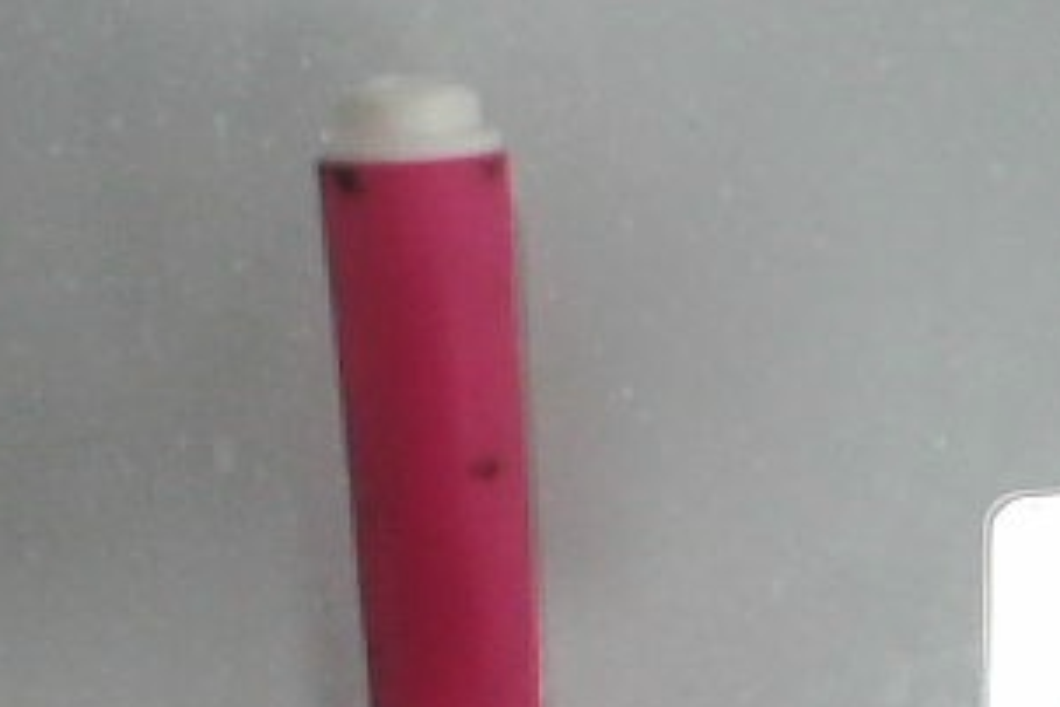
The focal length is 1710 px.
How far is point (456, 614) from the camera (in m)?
0.143
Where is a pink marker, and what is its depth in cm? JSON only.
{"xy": [421, 232], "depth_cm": 13.4}
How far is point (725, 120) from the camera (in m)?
0.151
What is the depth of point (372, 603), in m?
0.147
